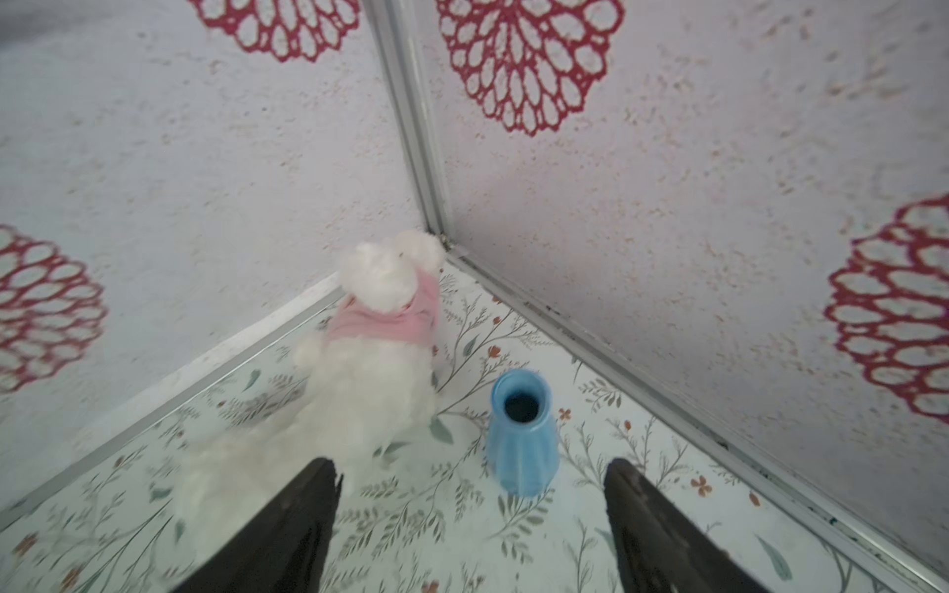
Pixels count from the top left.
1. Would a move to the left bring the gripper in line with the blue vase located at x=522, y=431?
No
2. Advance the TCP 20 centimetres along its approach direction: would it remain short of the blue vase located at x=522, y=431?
No
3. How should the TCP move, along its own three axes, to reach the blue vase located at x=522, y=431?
Right 3.1 centimetres; down 7.4 centimetres; forward 8.4 centimetres
